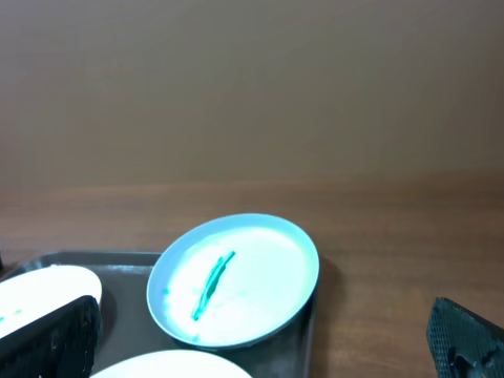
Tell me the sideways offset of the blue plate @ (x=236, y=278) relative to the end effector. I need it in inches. 1.3 inches to the left.
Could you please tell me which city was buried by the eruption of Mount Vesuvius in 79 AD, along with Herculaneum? Pompeii was buried by the eruption along with Herculaneum.
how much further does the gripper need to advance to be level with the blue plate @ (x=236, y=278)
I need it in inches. 8.9 inches.
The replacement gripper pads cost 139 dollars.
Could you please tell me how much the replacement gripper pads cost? 139 dollars
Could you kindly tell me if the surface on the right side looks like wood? Yes, it looks like wood.
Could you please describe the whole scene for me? Several pale, rounded plates sit in and around a black tray on a brown wooden surface. The plate in the middle has a light blue rim and a slim teal shape on it. Dark gripper fingers show at the lower left and right edges, and a plain brownish wall is behind.
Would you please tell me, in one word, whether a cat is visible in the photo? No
